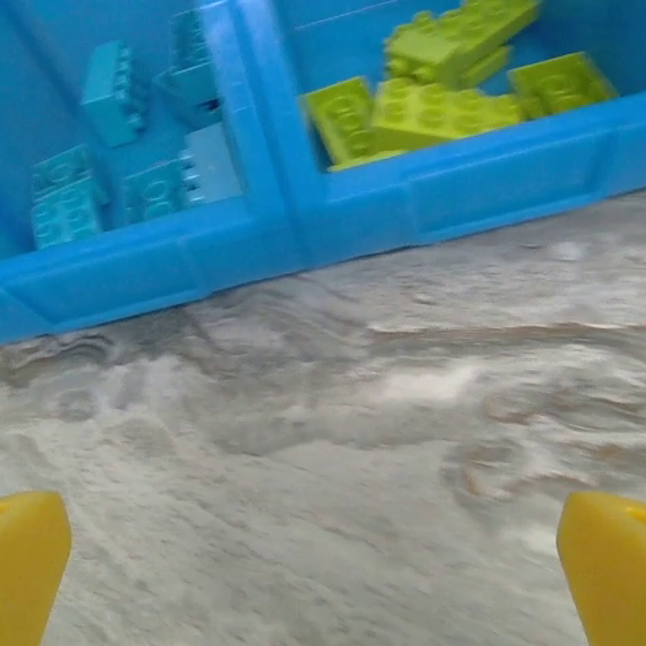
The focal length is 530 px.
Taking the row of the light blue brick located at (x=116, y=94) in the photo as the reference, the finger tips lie below it.
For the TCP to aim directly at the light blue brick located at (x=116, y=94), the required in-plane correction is 11.1cm to the left and 6.1cm up.
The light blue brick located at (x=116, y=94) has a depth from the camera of 29.9cm.
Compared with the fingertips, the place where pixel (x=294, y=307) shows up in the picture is higher.
